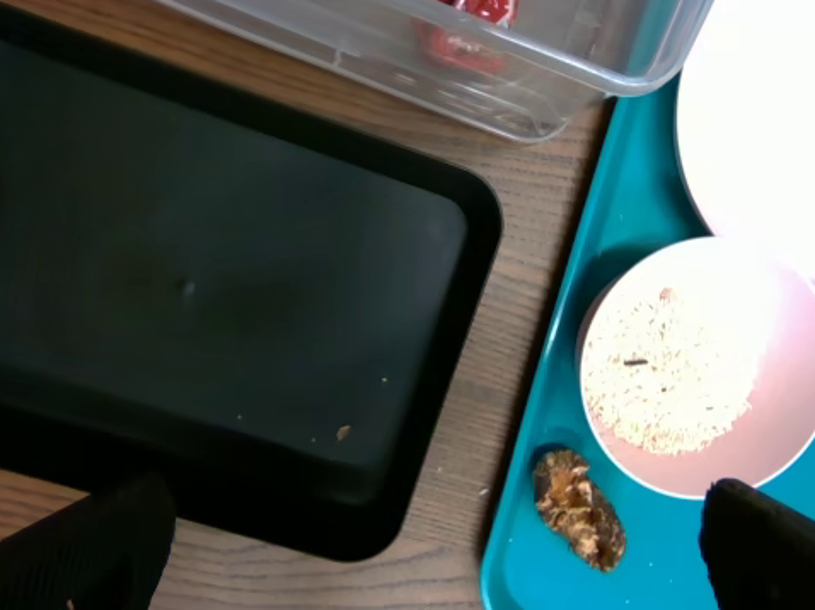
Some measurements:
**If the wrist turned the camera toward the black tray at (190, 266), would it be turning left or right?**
Left.

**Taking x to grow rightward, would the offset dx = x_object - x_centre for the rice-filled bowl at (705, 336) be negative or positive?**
Positive.

